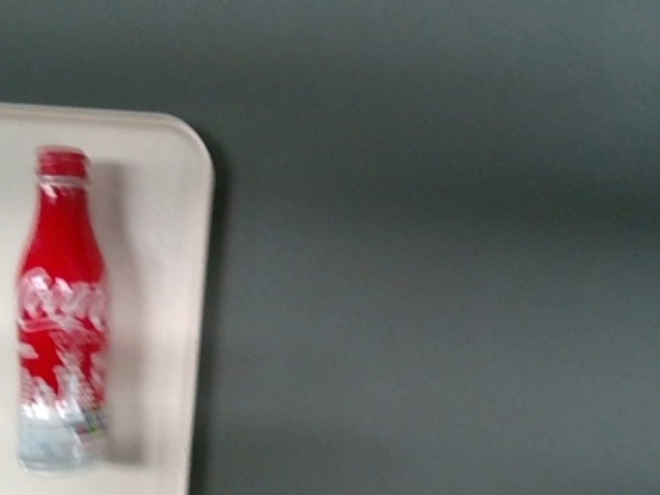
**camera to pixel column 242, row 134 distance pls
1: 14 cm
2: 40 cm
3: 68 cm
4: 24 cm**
2

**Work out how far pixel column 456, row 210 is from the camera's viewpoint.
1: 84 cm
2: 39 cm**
2

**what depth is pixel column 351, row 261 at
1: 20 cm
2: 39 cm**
2

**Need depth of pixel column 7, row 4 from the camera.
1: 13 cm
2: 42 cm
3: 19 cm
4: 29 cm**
2

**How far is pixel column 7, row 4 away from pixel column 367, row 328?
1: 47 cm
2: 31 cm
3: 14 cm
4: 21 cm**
2

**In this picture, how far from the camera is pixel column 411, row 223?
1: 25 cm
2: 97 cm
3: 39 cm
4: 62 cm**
3

